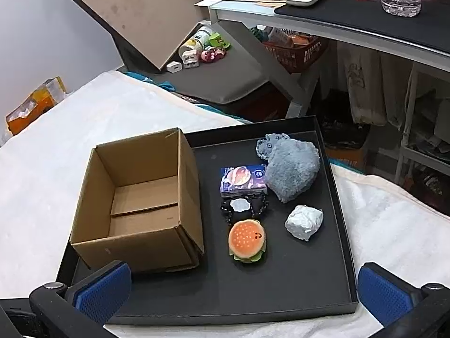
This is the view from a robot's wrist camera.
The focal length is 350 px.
The true width of the fluffy blue-grey plush near (293, 160) is 66 mm.
The depth of the box near (137, 211) is 520 mm.
